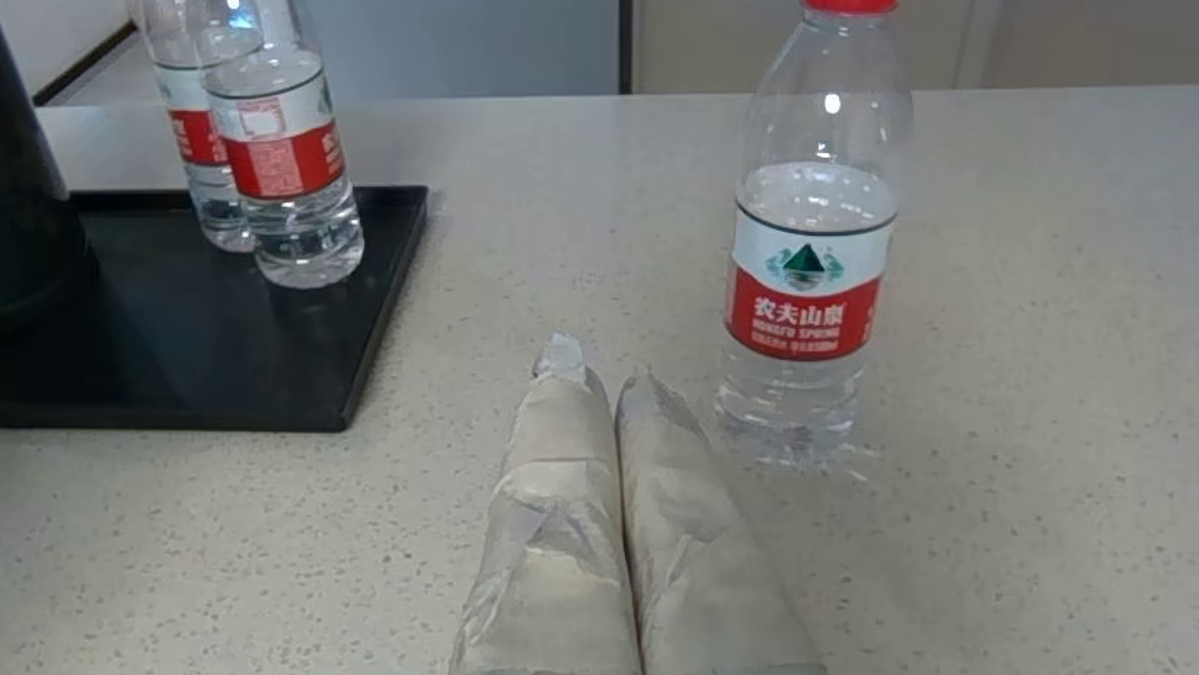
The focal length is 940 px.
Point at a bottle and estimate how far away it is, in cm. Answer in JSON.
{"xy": [834, 107], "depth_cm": 32.3}
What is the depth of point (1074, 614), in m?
0.36
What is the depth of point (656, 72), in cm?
180.4
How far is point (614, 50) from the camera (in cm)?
172.2
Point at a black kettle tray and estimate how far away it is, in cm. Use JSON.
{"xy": [193, 347], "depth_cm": 50.9}
